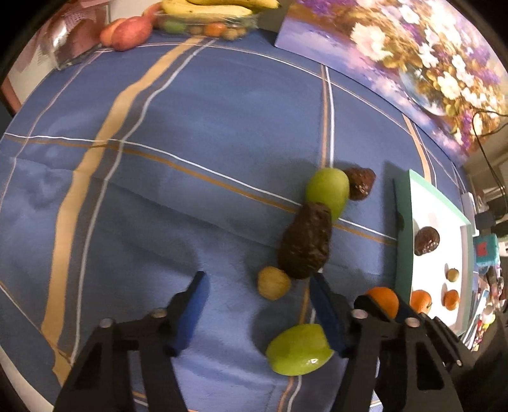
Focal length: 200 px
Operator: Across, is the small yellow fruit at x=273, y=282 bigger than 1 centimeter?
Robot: Yes.
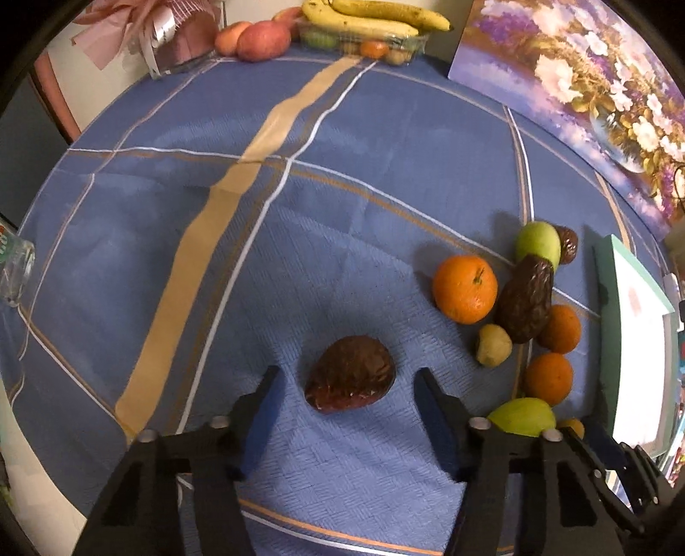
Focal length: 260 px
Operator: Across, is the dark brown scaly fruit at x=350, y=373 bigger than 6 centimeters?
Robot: No.
